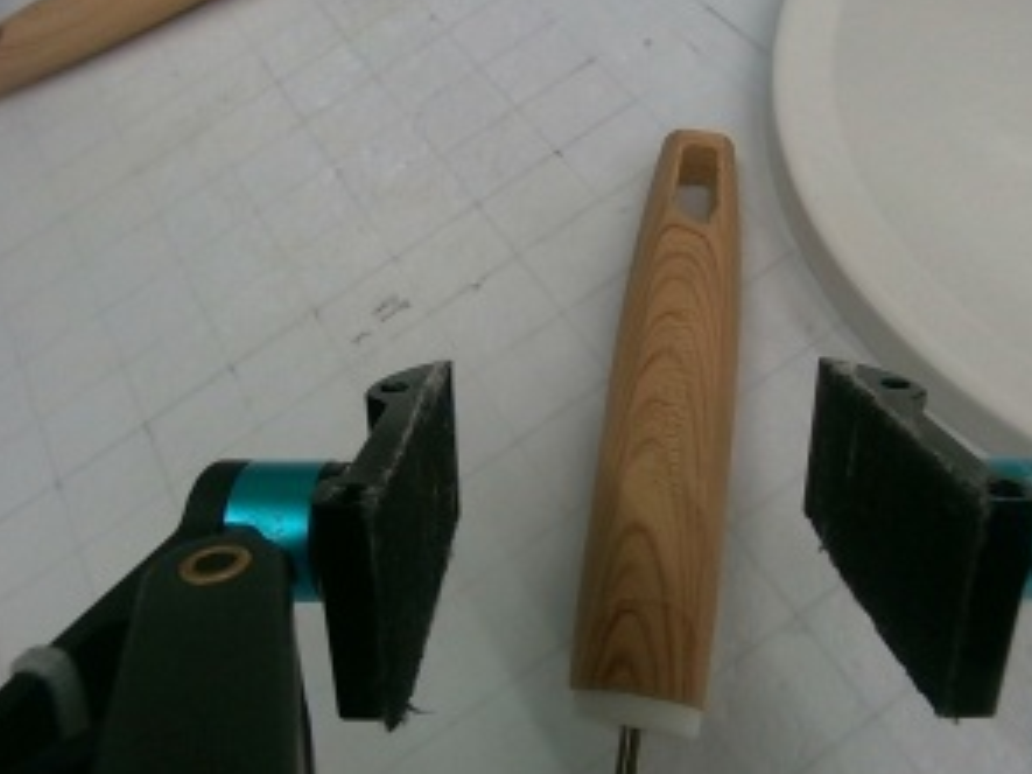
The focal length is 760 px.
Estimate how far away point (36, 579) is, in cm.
16.9
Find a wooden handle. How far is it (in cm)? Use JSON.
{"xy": [652, 572], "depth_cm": 11.8}
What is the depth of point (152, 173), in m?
0.214
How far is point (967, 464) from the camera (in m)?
0.073
